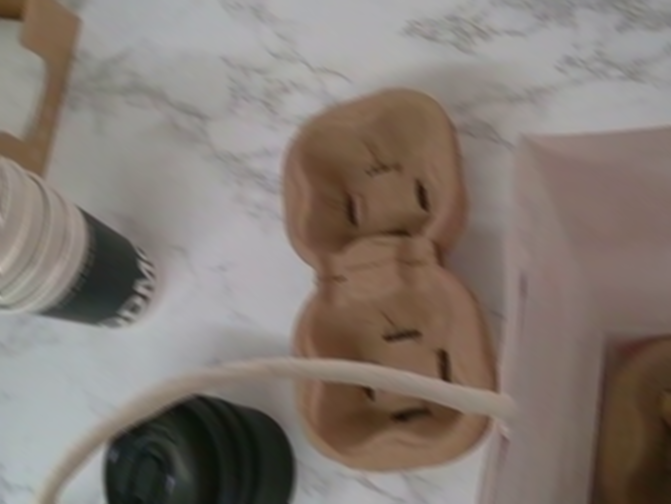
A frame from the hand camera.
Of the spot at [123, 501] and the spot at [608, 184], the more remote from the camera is the spot at [123, 501].
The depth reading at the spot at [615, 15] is 45.5 centimetres.
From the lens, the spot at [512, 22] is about 48.4 centimetres away.
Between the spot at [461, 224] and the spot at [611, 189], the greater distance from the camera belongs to the spot at [461, 224].
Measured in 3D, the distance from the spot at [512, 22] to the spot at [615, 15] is 6.5 centimetres.
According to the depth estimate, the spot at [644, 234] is 21.1 centimetres from the camera.
